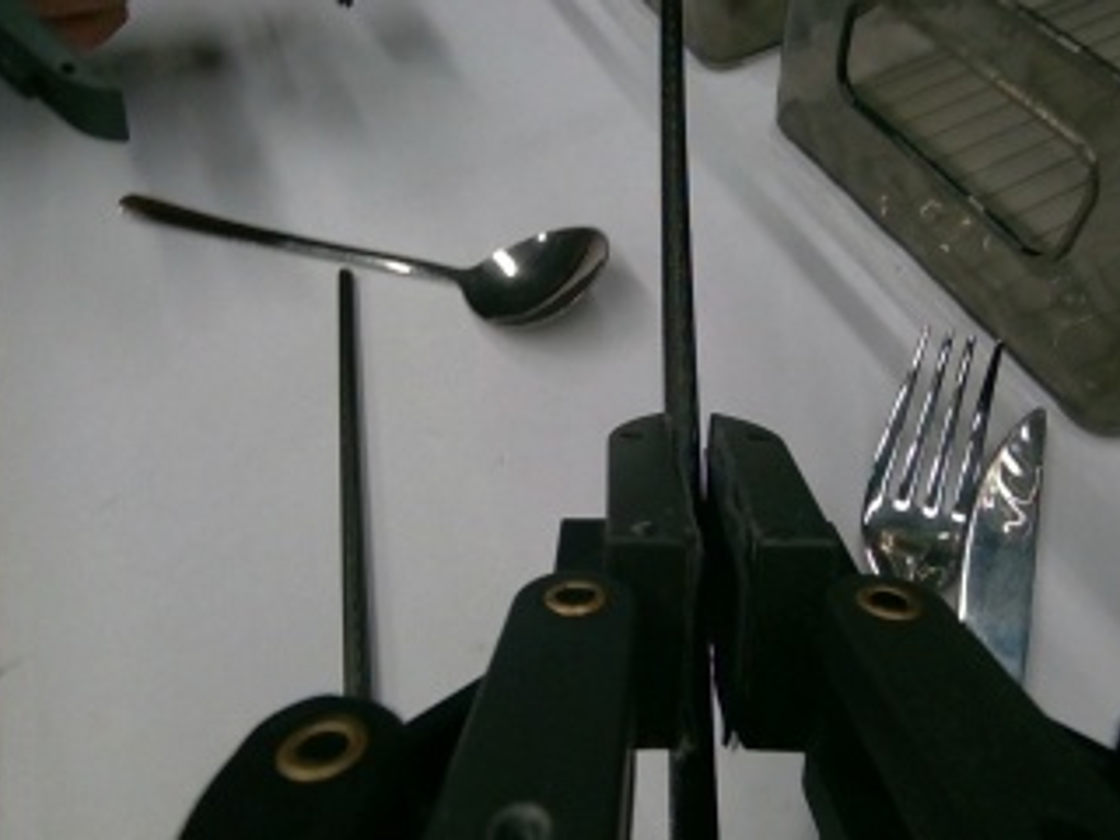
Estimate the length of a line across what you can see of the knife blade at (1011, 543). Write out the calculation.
Actual span ≈ 1.4 cm
Edges: (969, 540), (1035, 546)
Apparent span = √((1035 − 969)² + (546 − 540)²) = 66 px
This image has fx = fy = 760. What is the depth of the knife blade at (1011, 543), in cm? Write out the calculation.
Distance = focal length × actual span / apparent span = 760 × 1.4 / 66 = 16.1 cm
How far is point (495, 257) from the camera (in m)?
0.224
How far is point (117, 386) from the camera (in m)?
0.224
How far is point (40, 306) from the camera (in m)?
0.247
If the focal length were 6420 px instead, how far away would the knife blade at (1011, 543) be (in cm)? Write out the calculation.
Distance = focal length × actual span / apparent span = 6420 × 1.4 / 66 = 136.2 cm
